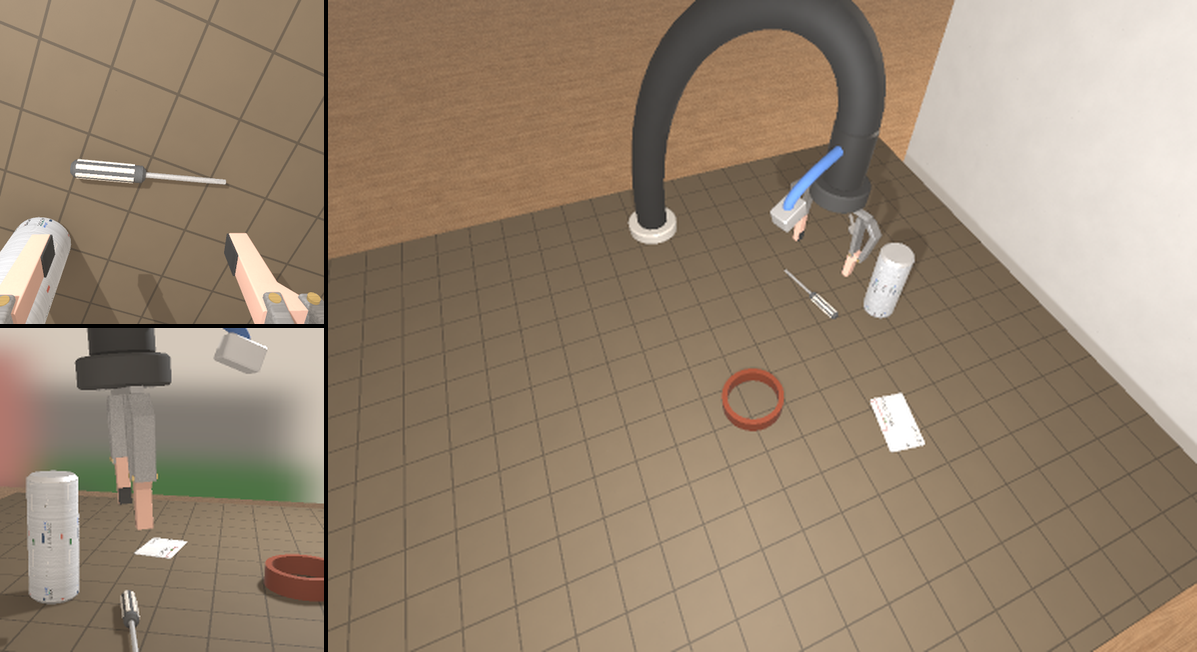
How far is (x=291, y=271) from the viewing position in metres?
0.309

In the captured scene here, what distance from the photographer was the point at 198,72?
9.26 inches

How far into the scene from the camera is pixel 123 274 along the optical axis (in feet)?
0.962

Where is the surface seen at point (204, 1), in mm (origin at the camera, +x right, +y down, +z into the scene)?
(32, -120, 219)

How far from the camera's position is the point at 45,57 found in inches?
8.69

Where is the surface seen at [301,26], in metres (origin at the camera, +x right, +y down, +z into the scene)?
(0.108, -0.105, 0.231)

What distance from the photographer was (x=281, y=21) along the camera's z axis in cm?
22.9

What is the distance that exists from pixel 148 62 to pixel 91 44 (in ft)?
0.149

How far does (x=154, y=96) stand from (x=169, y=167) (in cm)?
6.3

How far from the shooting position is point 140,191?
0.869 ft

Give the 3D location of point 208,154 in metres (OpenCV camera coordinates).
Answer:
(0.040, -0.006, 0.259)

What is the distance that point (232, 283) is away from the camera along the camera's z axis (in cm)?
30.8

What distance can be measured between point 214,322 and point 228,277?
6.0 centimetres

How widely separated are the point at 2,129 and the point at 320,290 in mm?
354

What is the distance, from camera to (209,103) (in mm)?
244

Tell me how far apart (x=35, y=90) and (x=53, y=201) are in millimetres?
99

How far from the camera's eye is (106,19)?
216 millimetres
